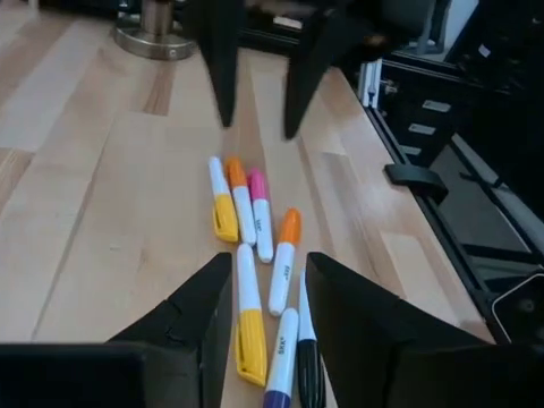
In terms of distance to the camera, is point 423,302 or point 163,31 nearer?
point 423,302

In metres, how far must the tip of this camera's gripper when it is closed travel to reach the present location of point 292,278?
0.131

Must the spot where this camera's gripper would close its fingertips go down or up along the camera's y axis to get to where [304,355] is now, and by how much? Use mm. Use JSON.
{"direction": "down", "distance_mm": 58}

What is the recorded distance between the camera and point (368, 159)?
378 millimetres

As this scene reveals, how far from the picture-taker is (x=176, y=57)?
0.422 metres

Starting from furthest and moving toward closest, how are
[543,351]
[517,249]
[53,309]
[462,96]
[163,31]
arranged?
[517,249], [462,96], [163,31], [53,309], [543,351]

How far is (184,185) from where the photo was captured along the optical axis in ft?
0.895

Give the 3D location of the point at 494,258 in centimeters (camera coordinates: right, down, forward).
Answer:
(102.3, 25.4, 177.9)

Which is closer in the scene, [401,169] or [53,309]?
[53,309]

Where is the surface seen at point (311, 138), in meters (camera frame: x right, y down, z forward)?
(0.039, -0.066, 0.378)

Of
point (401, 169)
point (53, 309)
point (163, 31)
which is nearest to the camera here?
point (53, 309)

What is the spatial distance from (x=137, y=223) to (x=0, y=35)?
0.299 meters

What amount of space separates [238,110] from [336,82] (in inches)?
7.50

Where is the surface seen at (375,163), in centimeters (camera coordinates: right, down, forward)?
(10.2, -4.0, 37.6)

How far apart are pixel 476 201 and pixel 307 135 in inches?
80.65

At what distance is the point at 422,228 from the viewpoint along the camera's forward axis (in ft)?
1.045

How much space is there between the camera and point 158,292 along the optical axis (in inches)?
7.96

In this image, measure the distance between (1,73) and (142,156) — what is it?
0.551 feet

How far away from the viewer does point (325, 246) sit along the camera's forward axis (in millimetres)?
269

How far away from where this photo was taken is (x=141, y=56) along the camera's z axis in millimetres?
407

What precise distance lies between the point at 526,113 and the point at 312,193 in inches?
98.64

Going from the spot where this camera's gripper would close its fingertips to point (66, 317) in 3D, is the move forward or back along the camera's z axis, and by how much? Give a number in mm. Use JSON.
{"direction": "forward", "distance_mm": 66}

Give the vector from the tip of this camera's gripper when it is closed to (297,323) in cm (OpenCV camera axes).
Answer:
(1.4, 4.6, 9.6)

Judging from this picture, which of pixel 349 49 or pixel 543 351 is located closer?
pixel 543 351

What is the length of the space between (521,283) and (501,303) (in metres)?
0.018

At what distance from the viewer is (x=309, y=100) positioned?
238mm

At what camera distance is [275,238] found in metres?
0.259
